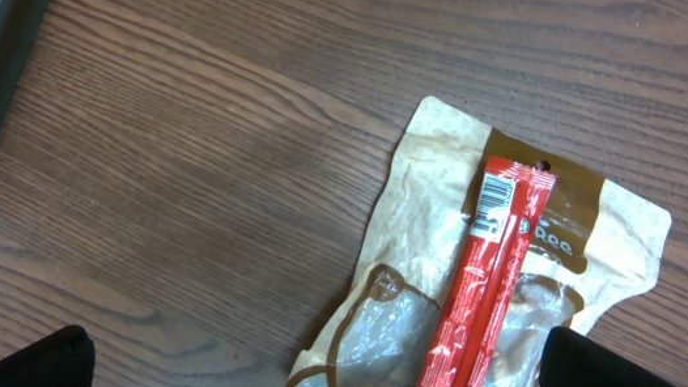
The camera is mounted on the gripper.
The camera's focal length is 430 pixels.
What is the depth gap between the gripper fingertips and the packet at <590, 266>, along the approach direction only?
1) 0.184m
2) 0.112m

2) 0.112m

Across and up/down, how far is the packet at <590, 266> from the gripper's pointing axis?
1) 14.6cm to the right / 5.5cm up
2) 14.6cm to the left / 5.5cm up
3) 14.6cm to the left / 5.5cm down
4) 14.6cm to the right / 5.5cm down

4) 14.6cm to the right / 5.5cm down

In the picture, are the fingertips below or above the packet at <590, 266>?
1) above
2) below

2) below

